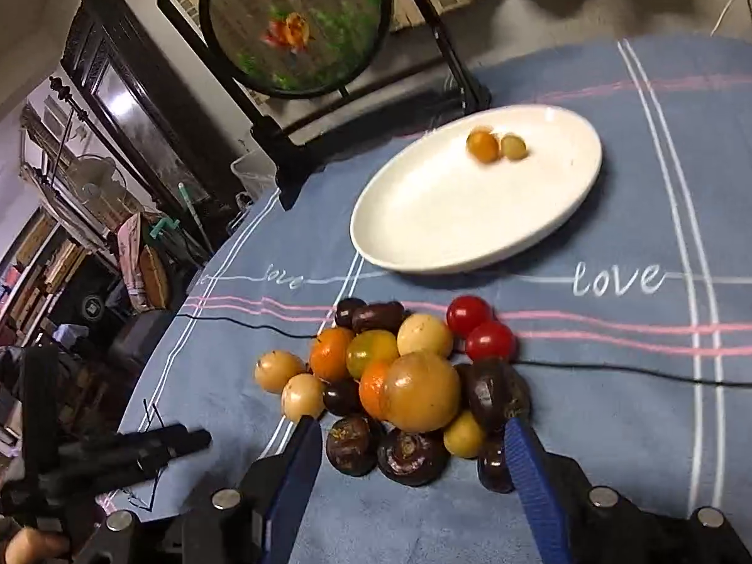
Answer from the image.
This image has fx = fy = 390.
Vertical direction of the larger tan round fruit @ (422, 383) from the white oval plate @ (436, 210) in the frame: down
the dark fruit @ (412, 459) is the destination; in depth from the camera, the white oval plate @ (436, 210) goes closer
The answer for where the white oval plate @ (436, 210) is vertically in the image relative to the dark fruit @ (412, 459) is up.
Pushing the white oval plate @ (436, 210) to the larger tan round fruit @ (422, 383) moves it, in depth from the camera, closer
